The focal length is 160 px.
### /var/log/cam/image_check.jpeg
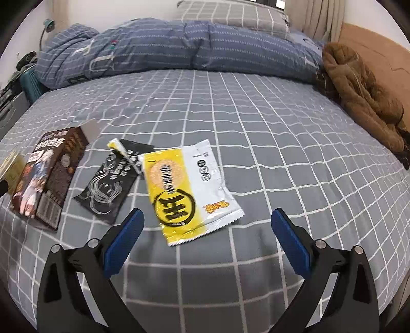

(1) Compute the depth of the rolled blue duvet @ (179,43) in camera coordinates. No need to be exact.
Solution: Somewhere near 449 millimetres.
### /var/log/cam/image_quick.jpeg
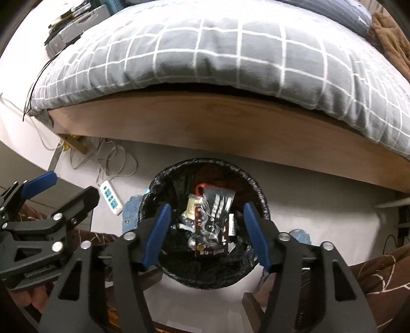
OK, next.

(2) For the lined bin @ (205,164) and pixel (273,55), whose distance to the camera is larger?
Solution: That's the lined bin @ (205,164).
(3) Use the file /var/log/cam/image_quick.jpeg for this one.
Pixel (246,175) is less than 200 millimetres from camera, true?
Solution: no
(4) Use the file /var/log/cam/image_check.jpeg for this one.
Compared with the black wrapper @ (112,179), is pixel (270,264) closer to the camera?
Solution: yes
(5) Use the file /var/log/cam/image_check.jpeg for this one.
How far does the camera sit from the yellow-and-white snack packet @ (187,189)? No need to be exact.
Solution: It's about 163 millimetres away.
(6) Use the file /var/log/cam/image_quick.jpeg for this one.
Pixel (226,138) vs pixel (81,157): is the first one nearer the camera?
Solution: yes
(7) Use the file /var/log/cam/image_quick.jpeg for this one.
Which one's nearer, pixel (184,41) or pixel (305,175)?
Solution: Going with pixel (184,41).
